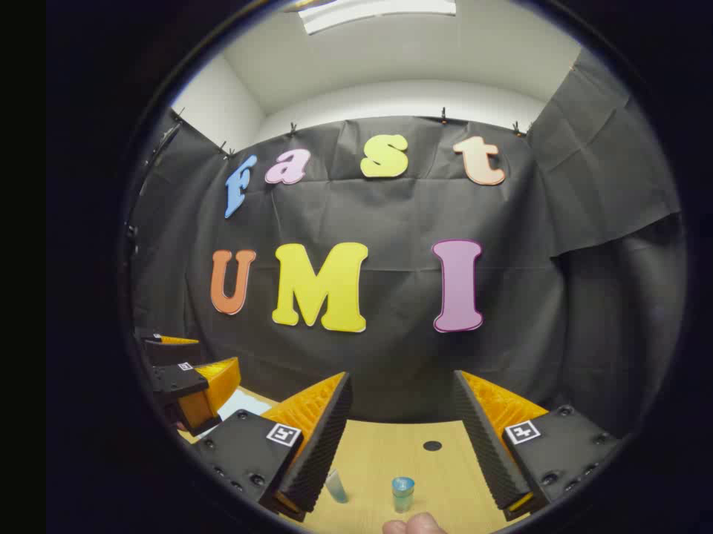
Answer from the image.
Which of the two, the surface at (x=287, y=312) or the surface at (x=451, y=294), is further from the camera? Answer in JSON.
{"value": "surface at (x=287, y=312)"}
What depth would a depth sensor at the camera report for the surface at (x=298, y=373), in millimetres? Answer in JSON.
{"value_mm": 841}
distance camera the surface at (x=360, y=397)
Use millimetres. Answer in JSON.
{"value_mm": 775}
